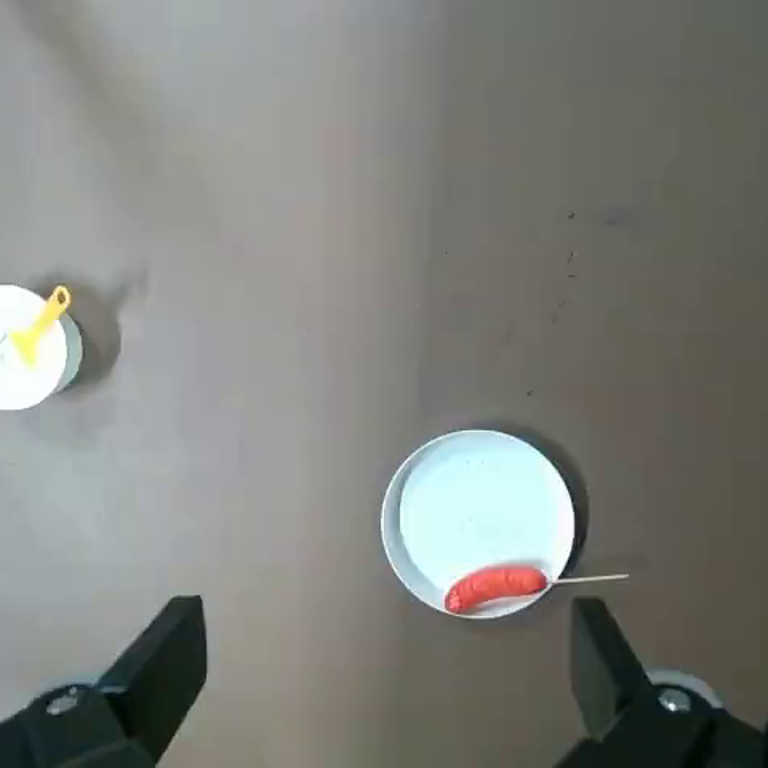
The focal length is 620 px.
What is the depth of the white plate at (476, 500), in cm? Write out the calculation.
Physical size ≈ 18.4 cm
Edges: (382, 542), (565, 487)
Size in pixels = sqrt((565 - 382)^2 + (542 - 487)^2) = 191 px
Depth = focal length * physical size / size in pixels = 620 * 18.4 / 191 = 59.7 cm
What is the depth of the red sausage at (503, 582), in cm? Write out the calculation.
Physical size ≈ 9.6 cm
Edges: (444, 598), (542, 572)
Size in pixels = sqrt((542 - 444)^2 + (598 - 572)^2) = 101 px
Depth = focal length * physical size / size in pixels = 620 * 9.6 / 101 = 58.9 cm
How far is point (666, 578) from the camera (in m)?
0.599
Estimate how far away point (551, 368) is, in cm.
59.6
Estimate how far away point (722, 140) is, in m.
0.571
